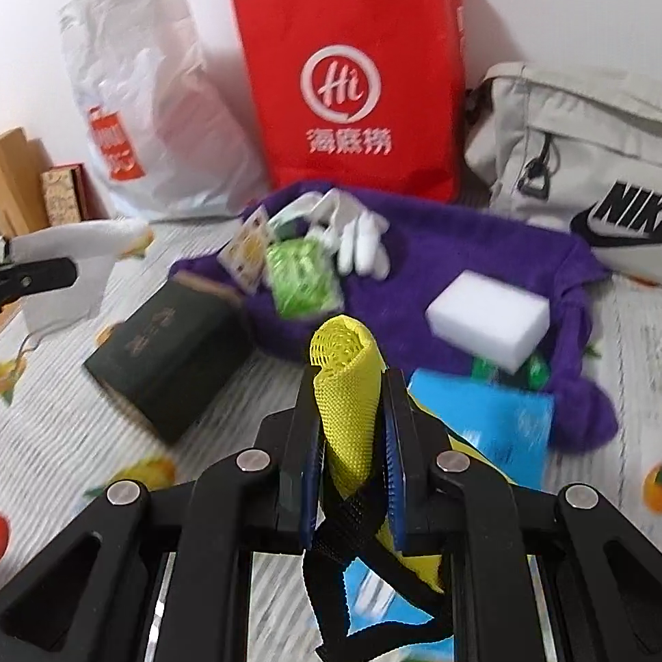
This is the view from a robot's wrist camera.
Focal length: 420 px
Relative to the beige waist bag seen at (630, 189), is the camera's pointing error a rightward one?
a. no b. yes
a
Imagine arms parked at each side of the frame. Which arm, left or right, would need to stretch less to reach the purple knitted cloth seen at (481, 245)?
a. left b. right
b
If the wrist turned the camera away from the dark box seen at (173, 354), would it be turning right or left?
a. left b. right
b
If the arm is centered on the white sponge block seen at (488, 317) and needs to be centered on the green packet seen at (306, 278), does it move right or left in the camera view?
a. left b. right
a
